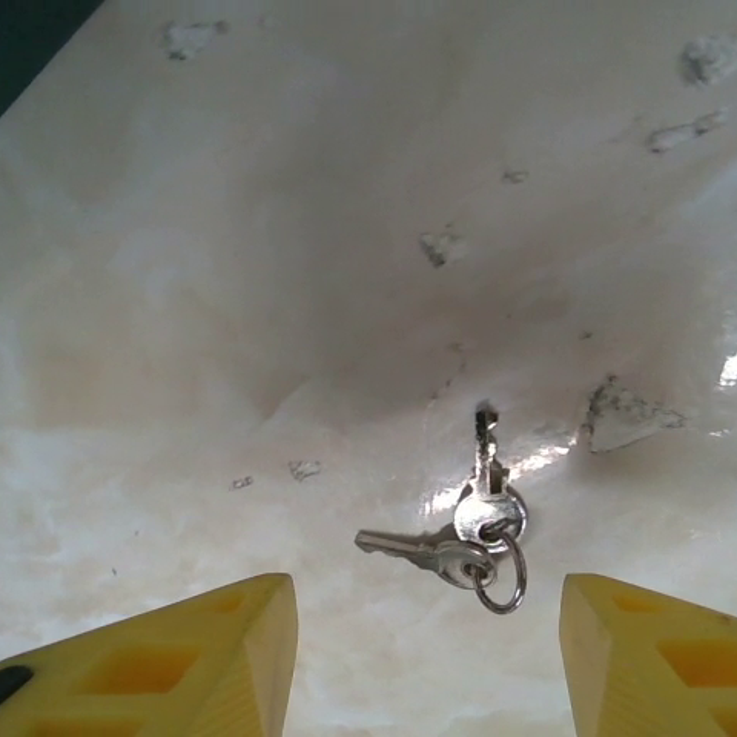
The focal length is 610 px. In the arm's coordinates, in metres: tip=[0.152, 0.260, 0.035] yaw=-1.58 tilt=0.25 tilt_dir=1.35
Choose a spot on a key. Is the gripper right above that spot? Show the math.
Key: at (453, 559)
Going straight down, the gripper lands at: (462, 502)
Gap right in the picture ≈ -0.001 m
Gap up in the picture ≈ -0.014 m
Picture right, in the arm's axes = (cos(yaw), sin(yaw)) = (cos(-1.58), sin(-1.58)) = (-0.009, -1.000)
Picture up, in the arm's axes = (-sin(yaw), cos(yaw)) = (1.000, -0.009)
Move = gap right * picture right + gap up * picture up = -0.001 * (-0.009, -1.000) + (-0.014) * (1.000, -0.009) = (-0.014, 0.001) m
New position = tip + move = (0.152, 0.260) + (-0.014, 0.001) = (0.138, 0.261) m
Distance to move = sqrt((-0.014)^2 + 0.001^2) = 0.014 m
Lined up (within 0.02 m)? 0.014 < 0.02, so yes
